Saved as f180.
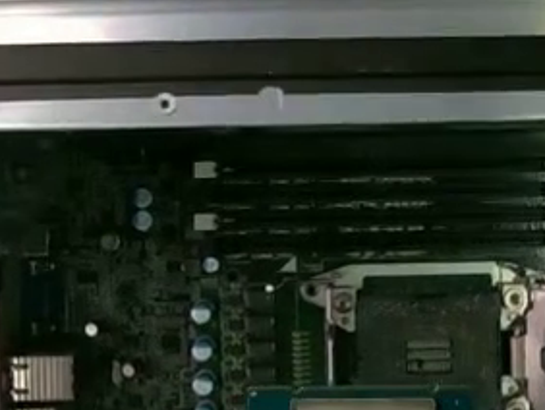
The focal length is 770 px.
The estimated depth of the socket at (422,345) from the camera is 12.3 in.
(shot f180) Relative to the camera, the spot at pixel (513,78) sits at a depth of 6.4 in.
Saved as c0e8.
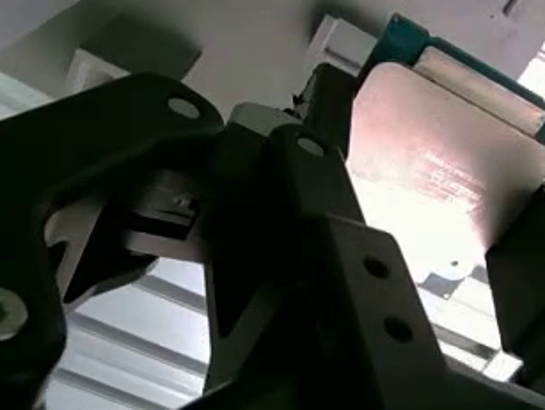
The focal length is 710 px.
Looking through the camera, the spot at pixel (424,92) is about 5.4 in away.
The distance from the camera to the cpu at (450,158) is 5.6 in.
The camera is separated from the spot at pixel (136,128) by 4.0 in.
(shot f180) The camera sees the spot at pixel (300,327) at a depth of 12.4 in.
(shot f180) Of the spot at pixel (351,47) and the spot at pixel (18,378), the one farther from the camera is the spot at pixel (18,378).
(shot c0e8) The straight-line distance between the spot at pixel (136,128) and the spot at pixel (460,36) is 7.0 in.
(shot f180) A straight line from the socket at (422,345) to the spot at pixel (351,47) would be 7.1 in long.
